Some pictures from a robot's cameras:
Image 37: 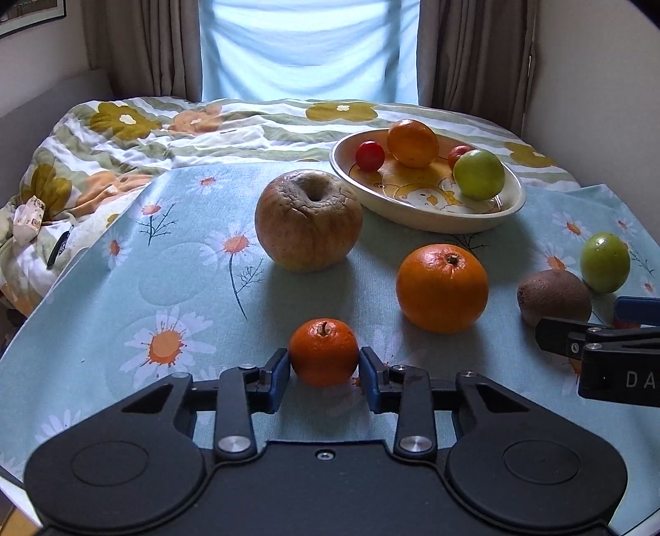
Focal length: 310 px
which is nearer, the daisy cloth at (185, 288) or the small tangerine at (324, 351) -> The small tangerine.
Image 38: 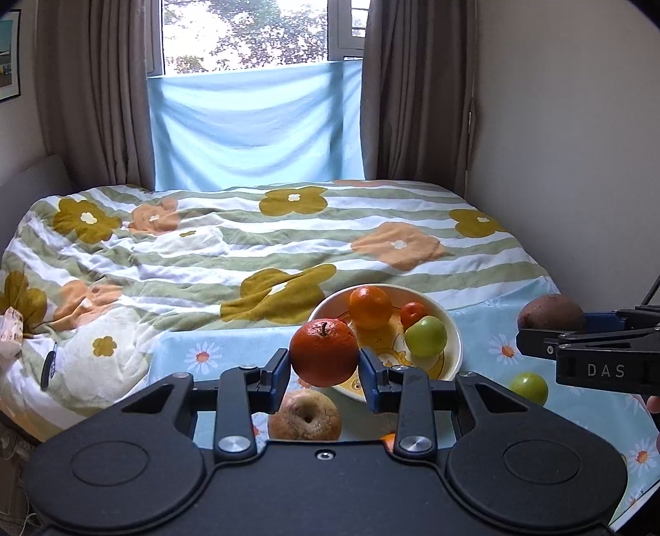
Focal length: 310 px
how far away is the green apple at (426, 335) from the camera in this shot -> About 354 mm.
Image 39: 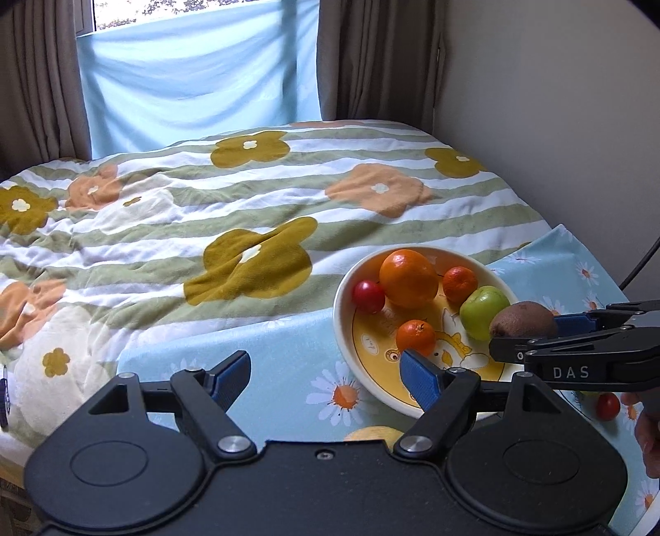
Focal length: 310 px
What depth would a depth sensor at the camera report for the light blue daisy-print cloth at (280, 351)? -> About 280 mm.
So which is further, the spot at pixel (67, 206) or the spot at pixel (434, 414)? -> The spot at pixel (67, 206).
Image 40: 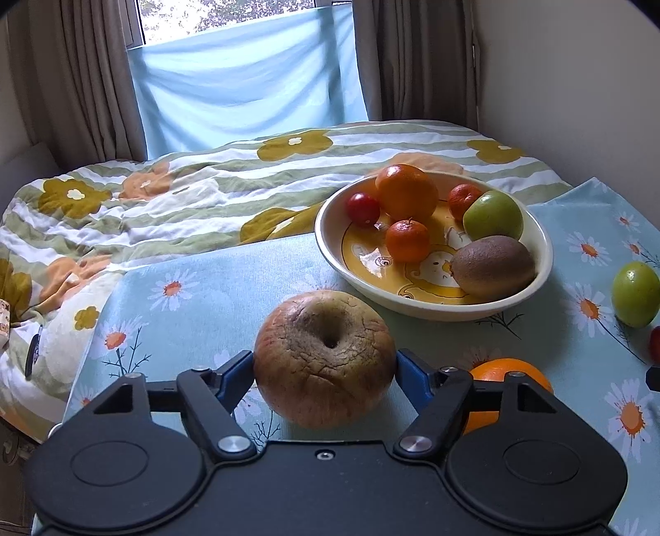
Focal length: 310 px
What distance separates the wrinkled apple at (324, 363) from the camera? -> About 121 mm.
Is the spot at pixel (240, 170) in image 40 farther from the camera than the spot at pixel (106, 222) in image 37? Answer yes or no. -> Yes.
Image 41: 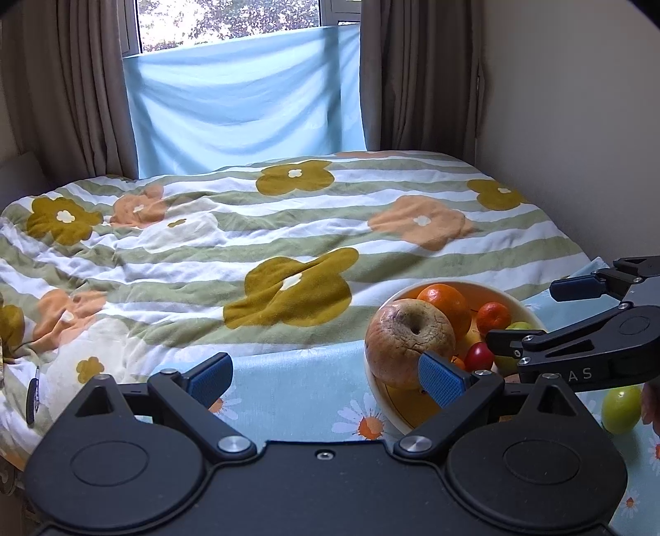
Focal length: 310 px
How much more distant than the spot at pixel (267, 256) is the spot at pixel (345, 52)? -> About 394 mm.
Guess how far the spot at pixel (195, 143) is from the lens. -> About 1266 mm.
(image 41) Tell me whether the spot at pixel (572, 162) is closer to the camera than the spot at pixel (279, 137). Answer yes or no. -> Yes.
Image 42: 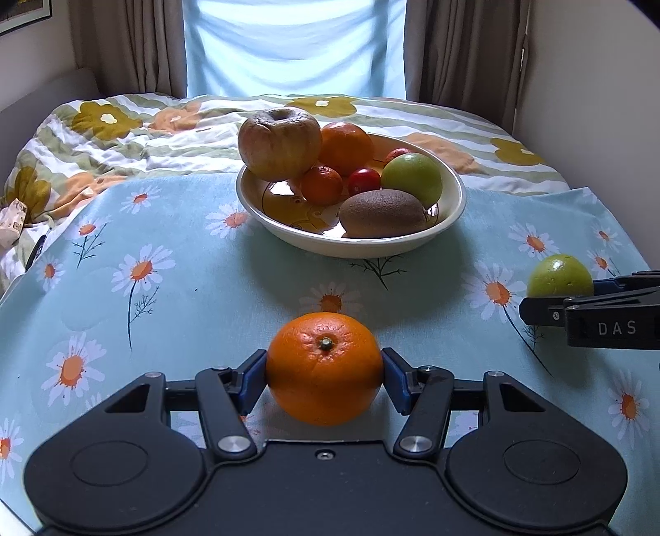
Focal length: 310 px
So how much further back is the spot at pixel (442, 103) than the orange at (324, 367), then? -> About 1072 mm.
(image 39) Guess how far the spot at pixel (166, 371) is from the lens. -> About 257 mm.
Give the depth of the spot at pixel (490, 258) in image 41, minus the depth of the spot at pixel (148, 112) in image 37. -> -362 mm.
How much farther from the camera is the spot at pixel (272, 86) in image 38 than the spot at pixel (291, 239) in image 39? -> 653 mm.
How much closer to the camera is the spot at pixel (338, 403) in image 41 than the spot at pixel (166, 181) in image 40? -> 683 mm.
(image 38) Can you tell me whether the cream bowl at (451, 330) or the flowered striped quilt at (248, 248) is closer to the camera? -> The cream bowl.
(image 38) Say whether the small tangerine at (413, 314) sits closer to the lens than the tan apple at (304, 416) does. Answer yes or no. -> No.
